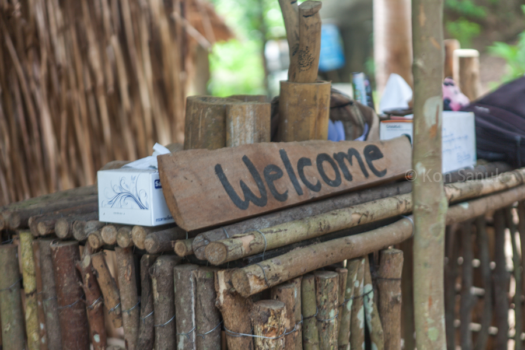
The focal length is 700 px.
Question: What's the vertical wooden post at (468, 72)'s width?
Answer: Looks like 0.3 ft.

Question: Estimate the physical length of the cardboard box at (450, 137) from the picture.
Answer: around 0.7 ft

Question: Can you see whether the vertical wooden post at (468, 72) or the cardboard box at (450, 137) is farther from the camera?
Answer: I'd go with the vertical wooden post.

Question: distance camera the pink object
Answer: Approximately 6.0 ft.

